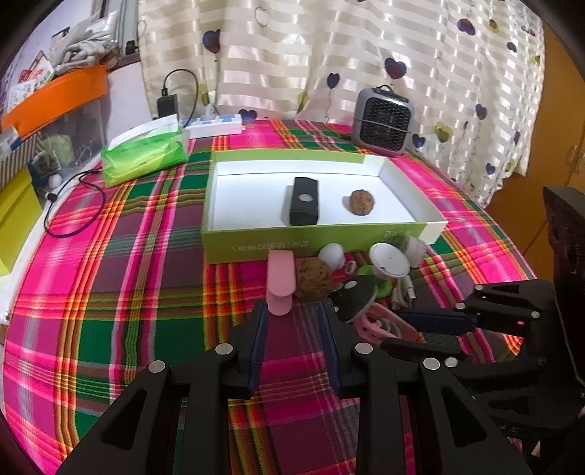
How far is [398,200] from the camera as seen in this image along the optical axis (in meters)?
0.28

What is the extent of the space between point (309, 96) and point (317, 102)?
29mm

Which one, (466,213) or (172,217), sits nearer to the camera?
(172,217)

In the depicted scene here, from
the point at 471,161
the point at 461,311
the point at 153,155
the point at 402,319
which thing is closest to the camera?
the point at 461,311

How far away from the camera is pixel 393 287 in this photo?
0.18m

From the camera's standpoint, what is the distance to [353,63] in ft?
1.29

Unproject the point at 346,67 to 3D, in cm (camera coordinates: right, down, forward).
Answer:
(13.1, -43.6, 40.0)

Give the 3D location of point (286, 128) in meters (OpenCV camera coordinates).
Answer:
(-0.014, -0.264, 0.449)

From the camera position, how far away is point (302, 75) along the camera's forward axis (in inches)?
16.30

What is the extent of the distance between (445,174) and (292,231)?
46.4 cm

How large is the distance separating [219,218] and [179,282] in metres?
0.08

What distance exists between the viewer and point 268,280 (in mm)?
145

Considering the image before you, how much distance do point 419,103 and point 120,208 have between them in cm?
71.9

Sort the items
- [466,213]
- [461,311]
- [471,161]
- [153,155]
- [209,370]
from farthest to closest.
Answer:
[471,161], [466,213], [153,155], [461,311], [209,370]

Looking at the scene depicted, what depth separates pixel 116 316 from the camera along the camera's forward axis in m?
0.13

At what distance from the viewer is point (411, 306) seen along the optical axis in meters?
0.16

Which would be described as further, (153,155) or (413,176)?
(413,176)

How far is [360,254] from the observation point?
20.1cm

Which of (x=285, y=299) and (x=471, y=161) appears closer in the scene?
(x=285, y=299)

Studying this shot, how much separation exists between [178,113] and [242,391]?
49.7 cm

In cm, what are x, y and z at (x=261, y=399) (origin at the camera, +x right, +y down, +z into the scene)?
(-1.8, 9.0, 11.1)

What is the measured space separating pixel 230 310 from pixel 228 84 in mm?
481

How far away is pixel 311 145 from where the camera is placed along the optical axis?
383 mm
